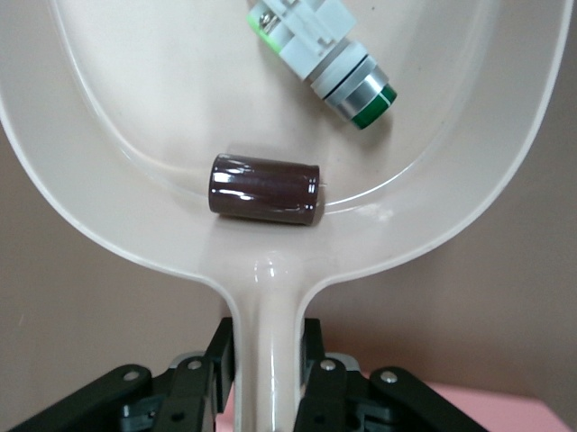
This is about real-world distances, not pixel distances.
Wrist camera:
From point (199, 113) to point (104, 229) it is 72 mm.
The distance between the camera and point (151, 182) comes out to 173 mm.
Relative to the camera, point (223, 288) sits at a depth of 134 mm.
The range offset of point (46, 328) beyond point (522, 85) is 232 mm.
